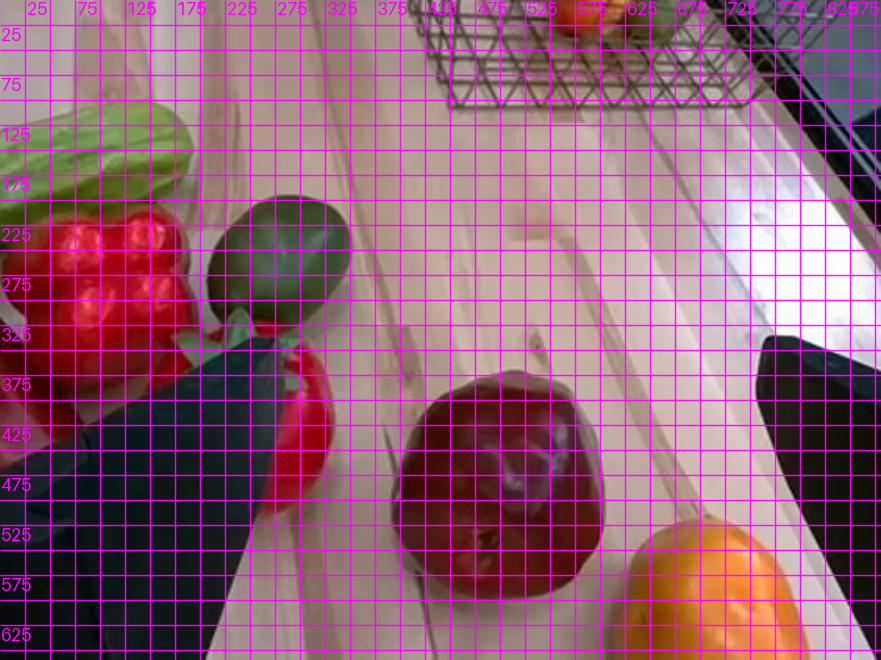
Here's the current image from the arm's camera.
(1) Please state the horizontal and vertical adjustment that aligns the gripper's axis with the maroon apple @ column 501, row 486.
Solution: 0.1 centimetres left, then 9.7 centimetres down.
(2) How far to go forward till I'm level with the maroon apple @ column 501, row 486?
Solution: Approx. 9.6 centimetres.
